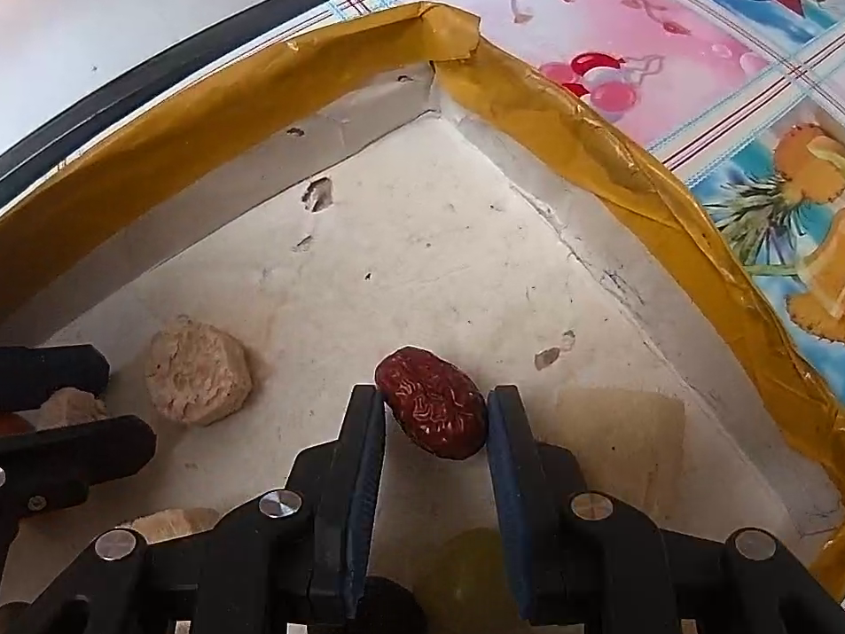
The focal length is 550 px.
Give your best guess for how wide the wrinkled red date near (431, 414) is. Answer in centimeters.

roughly 1.9 centimeters

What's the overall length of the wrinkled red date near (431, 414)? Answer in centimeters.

roughly 3.0 centimeters

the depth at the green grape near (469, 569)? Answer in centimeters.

roughly 9.9 centimeters

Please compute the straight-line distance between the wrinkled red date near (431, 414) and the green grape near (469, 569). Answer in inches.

roughly 1.4 inches

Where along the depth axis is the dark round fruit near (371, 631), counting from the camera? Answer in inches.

roughly 3.7 inches

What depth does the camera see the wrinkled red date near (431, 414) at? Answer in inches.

roughly 4.5 inches

